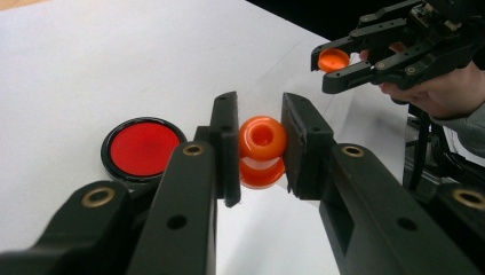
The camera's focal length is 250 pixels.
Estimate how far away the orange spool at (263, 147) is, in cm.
10.4
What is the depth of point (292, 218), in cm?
21.1
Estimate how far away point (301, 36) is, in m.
0.438
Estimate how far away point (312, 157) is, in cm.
8.2
